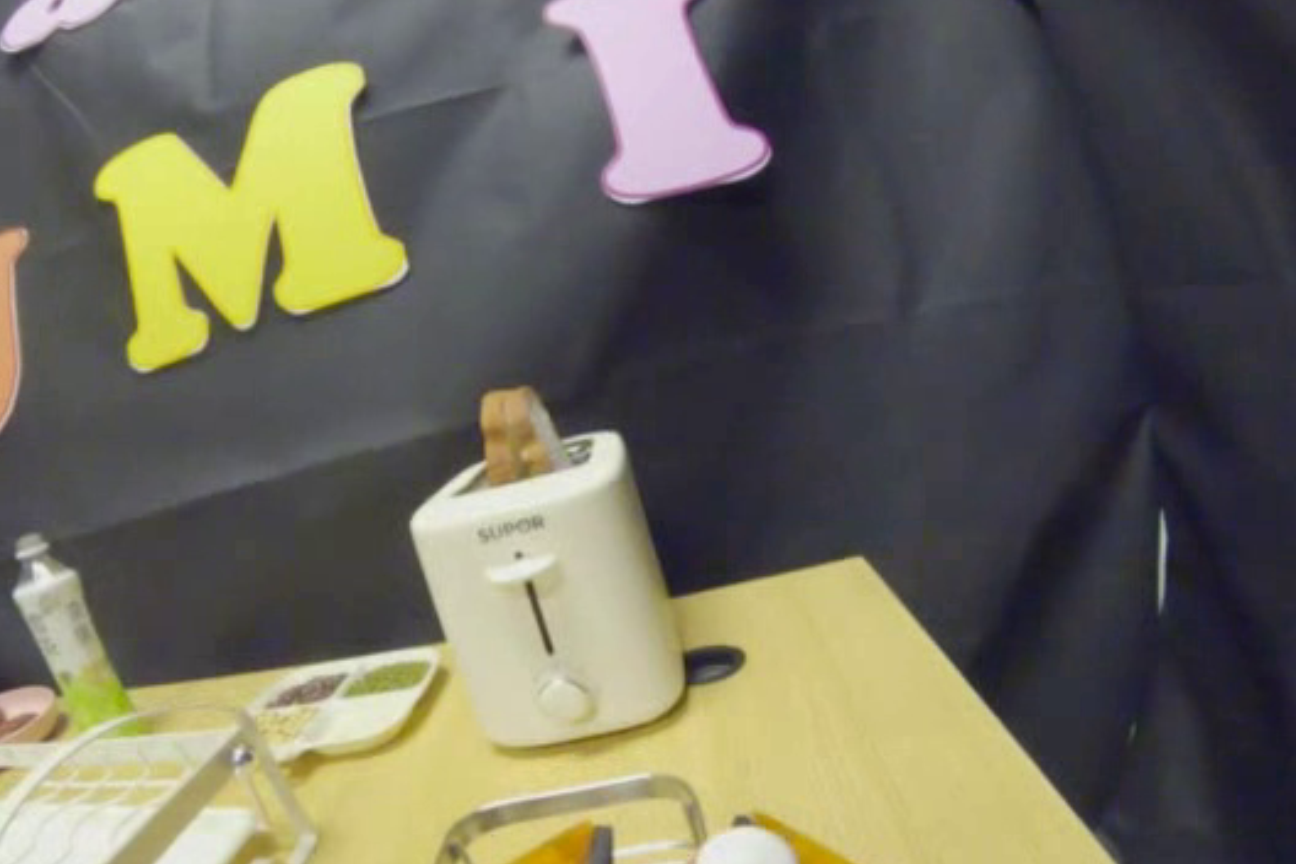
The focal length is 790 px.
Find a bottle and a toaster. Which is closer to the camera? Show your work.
Bottle: pixel (69, 632), depth ≈ 48.2 cm
Toaster: pixel (551, 595), depth ≈ 39.9 cm
Depths: 39.9 < 48.2
Closer to the camera: toaster
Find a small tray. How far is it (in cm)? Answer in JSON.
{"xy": [342, 695], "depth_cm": 54.5}
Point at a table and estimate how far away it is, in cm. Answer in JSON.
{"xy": [894, 722], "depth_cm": 37.3}
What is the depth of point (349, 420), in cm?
70.2
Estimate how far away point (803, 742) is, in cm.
37.6
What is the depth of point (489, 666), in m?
0.411
